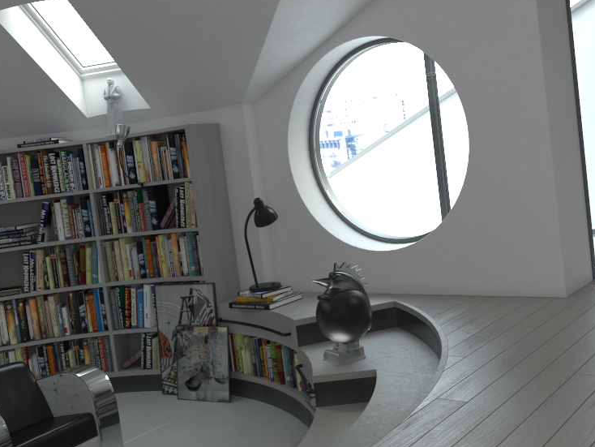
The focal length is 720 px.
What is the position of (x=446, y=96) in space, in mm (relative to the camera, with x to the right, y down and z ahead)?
(8471, -7247, 40655)

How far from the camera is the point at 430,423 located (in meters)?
2.56

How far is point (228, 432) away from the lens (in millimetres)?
4676

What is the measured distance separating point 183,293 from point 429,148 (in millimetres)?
20044

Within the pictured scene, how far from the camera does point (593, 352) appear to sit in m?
3.13

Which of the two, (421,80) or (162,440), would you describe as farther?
(421,80)

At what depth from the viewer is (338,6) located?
460cm

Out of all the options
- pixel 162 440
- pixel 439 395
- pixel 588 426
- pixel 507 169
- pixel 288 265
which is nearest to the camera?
pixel 588 426

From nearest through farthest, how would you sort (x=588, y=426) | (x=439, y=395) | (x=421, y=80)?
1. (x=588, y=426)
2. (x=439, y=395)
3. (x=421, y=80)

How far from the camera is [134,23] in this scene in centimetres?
478

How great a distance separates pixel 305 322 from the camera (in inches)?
179

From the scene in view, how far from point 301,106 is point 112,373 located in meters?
2.63

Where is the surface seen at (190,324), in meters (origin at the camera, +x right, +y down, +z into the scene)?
(-0.81, 0.77, 5.51)

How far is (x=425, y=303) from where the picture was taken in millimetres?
4549

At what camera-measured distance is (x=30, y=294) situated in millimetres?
5777

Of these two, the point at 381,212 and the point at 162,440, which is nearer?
the point at 162,440

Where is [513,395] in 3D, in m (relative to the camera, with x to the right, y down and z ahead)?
(0.82, 0.66, 2.75)

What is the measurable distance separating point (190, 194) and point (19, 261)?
5.62ft

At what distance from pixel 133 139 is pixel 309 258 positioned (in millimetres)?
1674

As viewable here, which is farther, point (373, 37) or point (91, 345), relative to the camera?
point (91, 345)

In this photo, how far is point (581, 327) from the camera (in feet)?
11.6

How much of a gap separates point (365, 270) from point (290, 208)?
781 mm

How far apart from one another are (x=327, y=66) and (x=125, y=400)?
9.85ft
